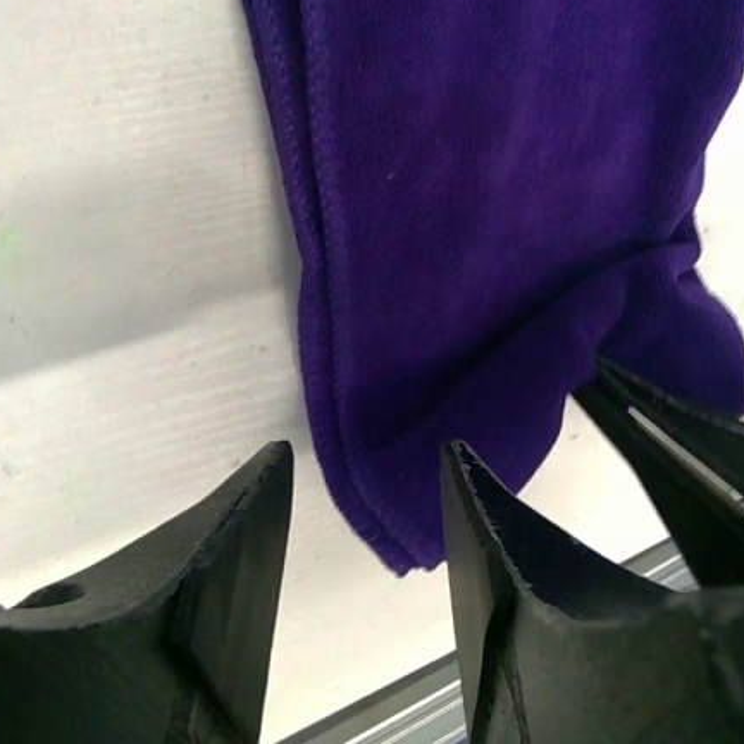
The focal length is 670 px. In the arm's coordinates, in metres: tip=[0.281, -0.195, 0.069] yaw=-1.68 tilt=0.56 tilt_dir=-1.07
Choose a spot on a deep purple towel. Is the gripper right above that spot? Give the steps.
Deep purple towel: at (500, 93)
Spot straight below the gripper: (281, 329)
Error right in the image ≈ 0.061 m
Error up in the image ≈ 0.062 m
Image right, in the arm's axes = (cos(yaw), sin(yaw)) = (cos(-1.68), sin(-1.68)) = (-0.109, -0.994)
Image up, in the arm's axes = (-sin(yaw), cos(yaw)) = (0.994, -0.109)
Move = error right · image right + error up · image up = 0.061 · (-0.109, -0.994) + 0.062 · (0.994, -0.109) = (0.055, -0.067) m
Target = tip + move = (0.281, -0.195) + (0.055, -0.067) = (0.336, -0.262) m
Distance to move = √(0.055² + (-0.067)²) = 0.087 m
Lined up (within 0.02 m)? 0.087 ≥ 0.02, so no
